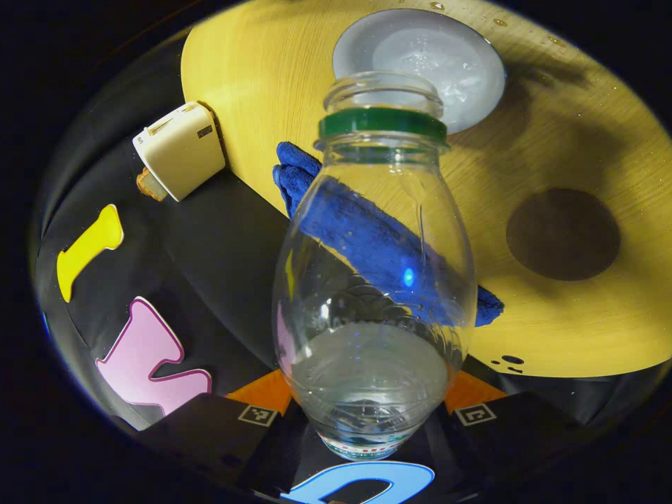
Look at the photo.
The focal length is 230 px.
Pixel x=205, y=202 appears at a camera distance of 38.8 centimeters.
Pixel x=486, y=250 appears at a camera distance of 18.9 centimeters.
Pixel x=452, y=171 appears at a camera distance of 15.7 centimeters.
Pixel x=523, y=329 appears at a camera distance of 22.2 centimeters.
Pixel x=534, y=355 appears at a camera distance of 23.9 centimeters.
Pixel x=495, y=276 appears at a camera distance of 20.2 centimeters.
